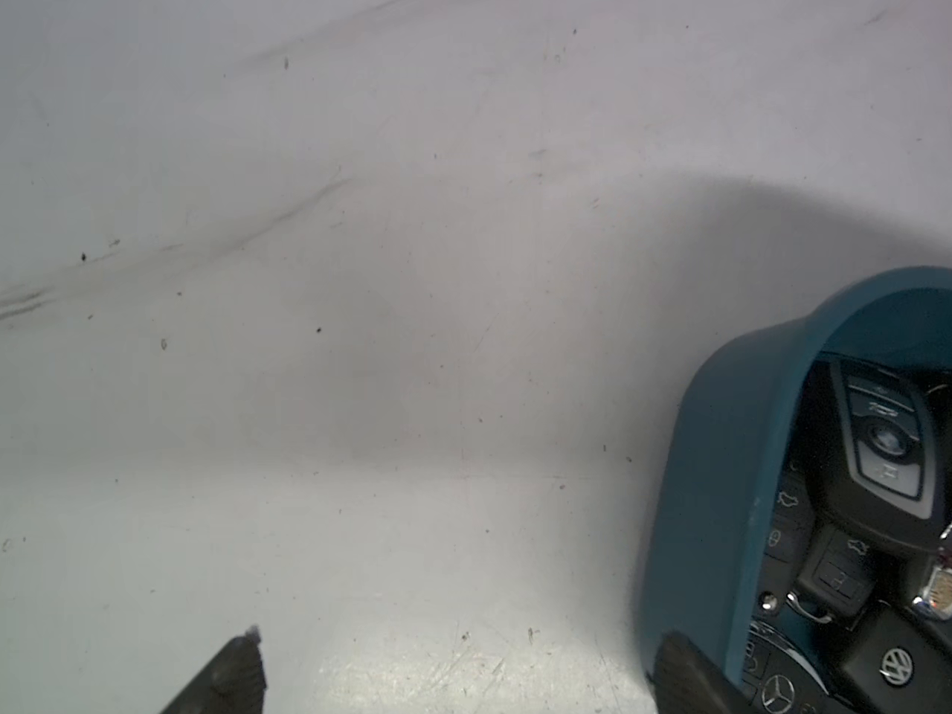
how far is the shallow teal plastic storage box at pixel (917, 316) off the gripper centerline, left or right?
right 14.3 cm
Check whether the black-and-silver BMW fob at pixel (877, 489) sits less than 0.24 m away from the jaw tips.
yes
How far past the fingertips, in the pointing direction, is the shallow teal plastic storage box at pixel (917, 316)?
7.8 cm
